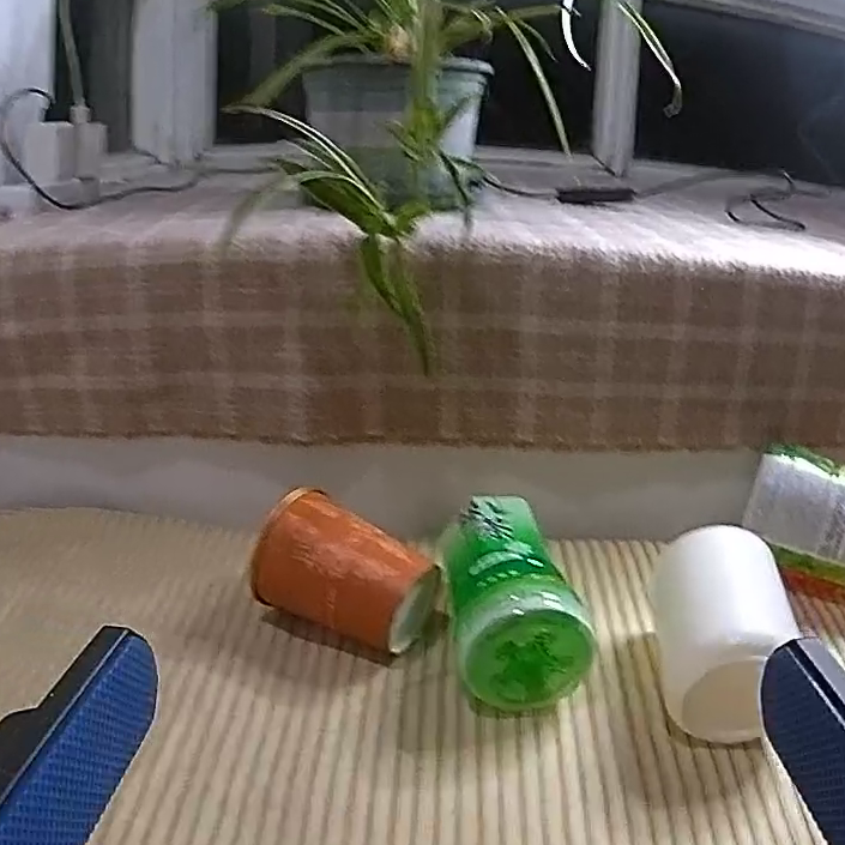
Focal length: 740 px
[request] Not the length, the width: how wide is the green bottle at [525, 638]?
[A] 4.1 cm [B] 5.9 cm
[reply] [B] 5.9 cm
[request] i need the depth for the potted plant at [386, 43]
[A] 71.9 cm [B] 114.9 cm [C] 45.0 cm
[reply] [C] 45.0 cm
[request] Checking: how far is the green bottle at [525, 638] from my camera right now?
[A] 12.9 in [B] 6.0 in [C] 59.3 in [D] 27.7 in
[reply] [A] 12.9 in
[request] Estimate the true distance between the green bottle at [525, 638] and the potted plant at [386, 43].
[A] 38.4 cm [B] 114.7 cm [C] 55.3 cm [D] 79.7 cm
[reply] [A] 38.4 cm
